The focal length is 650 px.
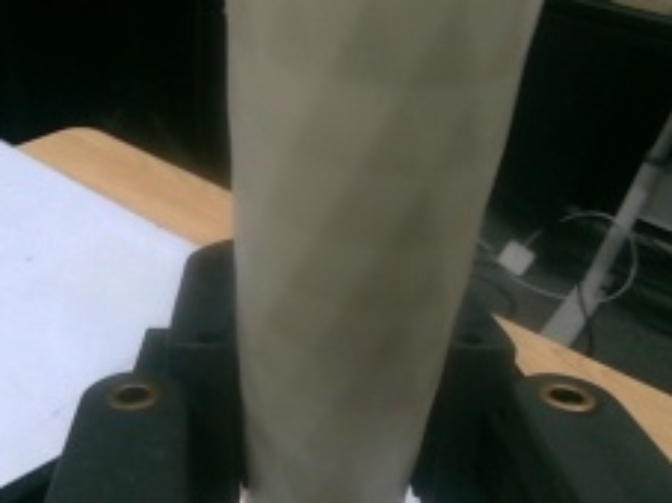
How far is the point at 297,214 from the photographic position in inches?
2.18

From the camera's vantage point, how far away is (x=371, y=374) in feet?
0.210

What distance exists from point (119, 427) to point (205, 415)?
0.049 ft

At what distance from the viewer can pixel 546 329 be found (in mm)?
1556

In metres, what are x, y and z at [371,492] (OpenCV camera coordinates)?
(0.004, 0.028, 0.075)

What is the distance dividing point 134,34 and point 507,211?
1090mm

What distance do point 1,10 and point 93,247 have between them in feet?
3.217

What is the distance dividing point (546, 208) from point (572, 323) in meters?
0.331

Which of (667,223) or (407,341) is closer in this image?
(407,341)

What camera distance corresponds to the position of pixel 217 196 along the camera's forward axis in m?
0.504

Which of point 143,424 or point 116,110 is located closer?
point 143,424

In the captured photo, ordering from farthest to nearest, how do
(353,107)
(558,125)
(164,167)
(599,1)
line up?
1. (558,125)
2. (599,1)
3. (164,167)
4. (353,107)

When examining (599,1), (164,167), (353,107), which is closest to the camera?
(353,107)

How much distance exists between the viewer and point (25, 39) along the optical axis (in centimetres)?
120.5

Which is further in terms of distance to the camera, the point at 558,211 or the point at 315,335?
the point at 558,211

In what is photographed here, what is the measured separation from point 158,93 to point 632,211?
1101 mm

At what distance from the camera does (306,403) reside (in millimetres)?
67

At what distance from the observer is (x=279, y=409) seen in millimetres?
68

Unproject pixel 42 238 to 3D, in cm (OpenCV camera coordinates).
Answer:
(-18.6, -0.9, 39.2)

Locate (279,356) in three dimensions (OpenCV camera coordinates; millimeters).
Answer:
(-6, 11, 65)

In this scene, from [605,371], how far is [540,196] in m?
1.421

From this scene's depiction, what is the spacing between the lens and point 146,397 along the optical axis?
0.236 ft

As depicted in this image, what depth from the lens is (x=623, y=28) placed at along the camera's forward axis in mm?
892
